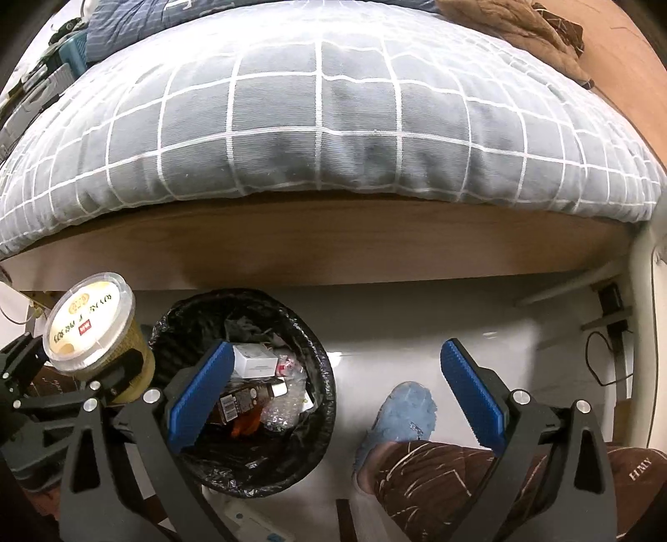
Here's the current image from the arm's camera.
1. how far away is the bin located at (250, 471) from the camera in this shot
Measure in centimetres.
24.7
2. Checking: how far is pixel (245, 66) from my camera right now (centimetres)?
10.8
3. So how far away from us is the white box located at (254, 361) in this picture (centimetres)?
42.4
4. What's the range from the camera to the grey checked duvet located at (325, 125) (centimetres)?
12.3
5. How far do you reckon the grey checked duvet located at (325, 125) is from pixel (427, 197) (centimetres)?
8.4
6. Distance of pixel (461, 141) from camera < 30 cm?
yes
